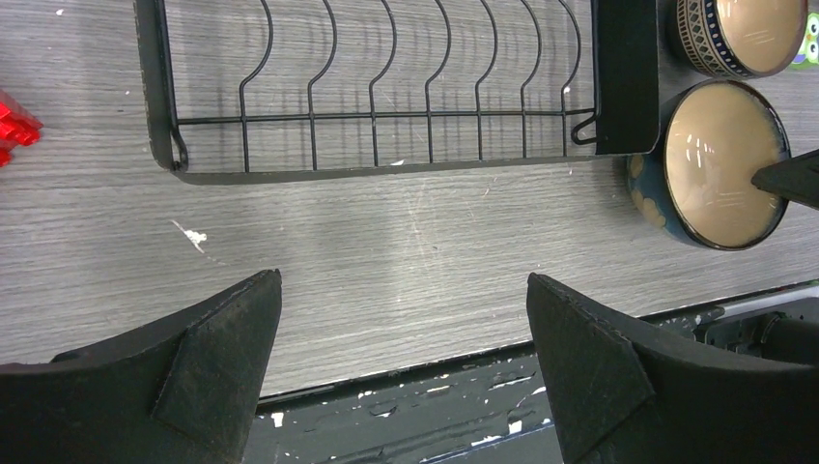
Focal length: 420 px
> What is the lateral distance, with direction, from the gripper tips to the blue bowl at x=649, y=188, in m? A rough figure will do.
Right 0.18 meters
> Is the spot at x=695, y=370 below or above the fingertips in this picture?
Below
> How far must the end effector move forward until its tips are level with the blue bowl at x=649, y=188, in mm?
~135 millimeters
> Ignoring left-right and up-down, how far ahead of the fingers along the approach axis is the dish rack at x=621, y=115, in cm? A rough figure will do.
~17 centimeters
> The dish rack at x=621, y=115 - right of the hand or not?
Yes
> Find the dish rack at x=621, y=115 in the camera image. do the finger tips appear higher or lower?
Lower
